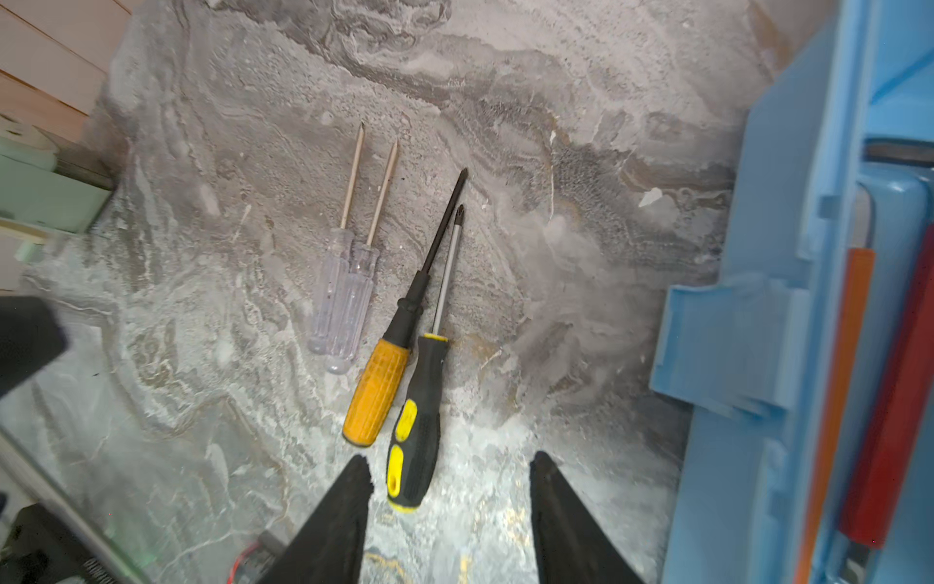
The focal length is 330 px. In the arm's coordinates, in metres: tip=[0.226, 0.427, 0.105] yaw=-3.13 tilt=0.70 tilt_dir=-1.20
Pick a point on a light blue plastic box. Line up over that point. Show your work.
Light blue plastic box: at (758, 365)
Spot straight below the gripper: (489, 413)
Error right in the picture: about 0.092 m
Error up in the picture: about 0.028 m
Picture right, in the arm's axes = (cos(yaw), sin(yaw)) = (cos(-3.13), sin(-3.13)) = (-1.000, -0.012)
Picture up, in the arm's axes = (-sin(yaw), cos(yaw)) = (0.012, -1.000)
Move = error right * picture right + error up * picture up = 0.092 * (-1.000, -0.012) + 0.028 * (0.012, -1.000) = (-0.092, -0.029) m
Goal = tip + move = (0.226, 0.427) + (-0.092, -0.029) = (0.134, 0.398) m
Distance to move = sqrt((-0.092)^2 + (-0.029)^2) = 0.096 m
Lined up to begin with (within 0.02 m)? 0.096 >= 0.02, so no
